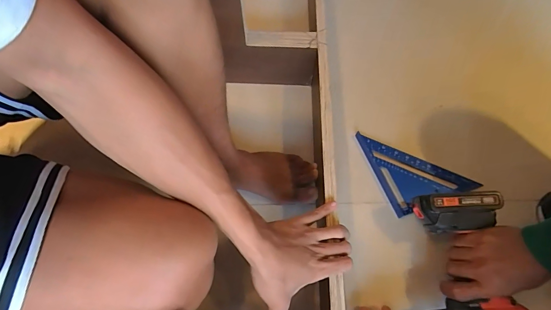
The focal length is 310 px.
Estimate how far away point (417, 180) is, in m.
0.58
